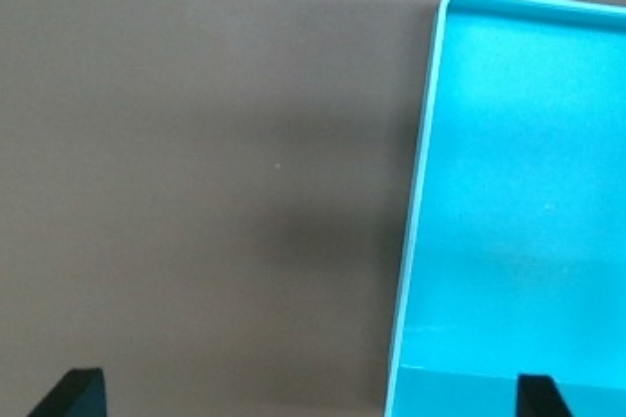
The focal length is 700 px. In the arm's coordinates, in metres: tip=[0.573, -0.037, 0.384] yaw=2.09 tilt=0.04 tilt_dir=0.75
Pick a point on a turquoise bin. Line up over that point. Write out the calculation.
Turquoise bin: at (605, 145)
Where the gripper would land: (339, 138)
Error right in the picture ≈ 0.207 m
Error up in the picture ≈ -0.008 m
Picture right, in the arm's axes = (cos(yaw), sin(yaw)) = (cos(2.09), sin(2.09)) = (-0.496, 0.868)
Picture up, in the arm's axes = (-sin(yaw), cos(yaw)) = (-0.868, -0.496)
Move = error right · picture right + error up · picture up = 0.207 · (-0.496, 0.868) + (-0.008) · (-0.868, -0.496) = (-0.096, 0.184) m
Target = tip + move = (0.573, -0.037) + (-0.096, 0.184) = (0.477, 0.147) m
Distance to move = √((-0.096)² + 0.184²) = 0.208 m
Lined up to begin with (within 0.02 m)? 0.208 ≥ 0.02, so no
